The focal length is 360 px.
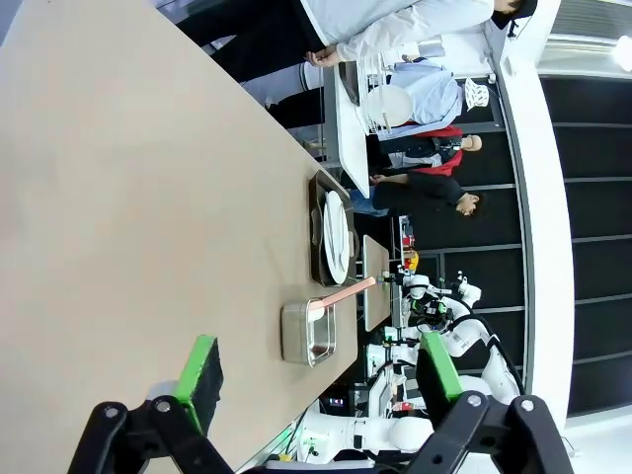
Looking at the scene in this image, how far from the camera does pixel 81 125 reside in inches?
10.16

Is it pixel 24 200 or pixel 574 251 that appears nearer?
pixel 24 200

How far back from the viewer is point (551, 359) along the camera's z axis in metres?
3.702

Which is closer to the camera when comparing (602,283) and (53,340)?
(53,340)

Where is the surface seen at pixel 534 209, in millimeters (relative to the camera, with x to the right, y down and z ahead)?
(2820, -419, 4001)

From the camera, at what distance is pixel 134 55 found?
0.316 m

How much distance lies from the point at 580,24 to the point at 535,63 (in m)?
0.991

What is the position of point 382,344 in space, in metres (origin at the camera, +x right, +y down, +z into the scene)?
(0.451, 0.676, 2.297)

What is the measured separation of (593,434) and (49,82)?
5.315 m

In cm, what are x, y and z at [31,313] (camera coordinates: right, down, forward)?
(-21.2, 5.3, 20.5)

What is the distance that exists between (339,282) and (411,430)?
0.483m

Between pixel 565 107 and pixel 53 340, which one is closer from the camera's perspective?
pixel 53 340

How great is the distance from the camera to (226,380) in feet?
1.486

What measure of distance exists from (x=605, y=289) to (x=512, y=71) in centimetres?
324.8

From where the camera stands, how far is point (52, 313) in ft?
0.736

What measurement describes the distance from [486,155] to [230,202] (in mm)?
4904

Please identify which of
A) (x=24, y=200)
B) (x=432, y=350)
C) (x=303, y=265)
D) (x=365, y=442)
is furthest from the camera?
(x=365, y=442)

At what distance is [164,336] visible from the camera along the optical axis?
0.349 meters

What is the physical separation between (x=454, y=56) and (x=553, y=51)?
1550mm

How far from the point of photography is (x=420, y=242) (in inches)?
187.62

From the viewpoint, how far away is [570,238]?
378.6 cm

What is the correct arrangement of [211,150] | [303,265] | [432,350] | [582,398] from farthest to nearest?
[582,398]
[303,265]
[211,150]
[432,350]

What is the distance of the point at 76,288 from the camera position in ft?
0.823
